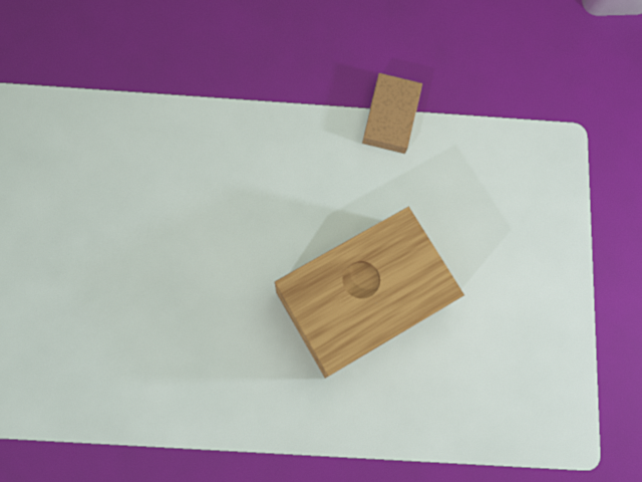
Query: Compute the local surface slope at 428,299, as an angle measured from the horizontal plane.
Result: approx. 0 deg
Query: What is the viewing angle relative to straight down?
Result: approx. 14 deg
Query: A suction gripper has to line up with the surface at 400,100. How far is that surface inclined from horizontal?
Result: approx. 0 deg
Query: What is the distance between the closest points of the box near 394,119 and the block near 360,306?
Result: approx. 0.067 m
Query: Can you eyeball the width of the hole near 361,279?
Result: approx. 0.030 m
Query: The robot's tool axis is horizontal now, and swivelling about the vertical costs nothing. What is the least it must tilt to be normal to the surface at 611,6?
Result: approx. 0 deg
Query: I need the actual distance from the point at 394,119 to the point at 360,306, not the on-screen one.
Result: approx. 0.186 m
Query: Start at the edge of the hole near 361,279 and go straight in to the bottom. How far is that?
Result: approx. 0.007 m
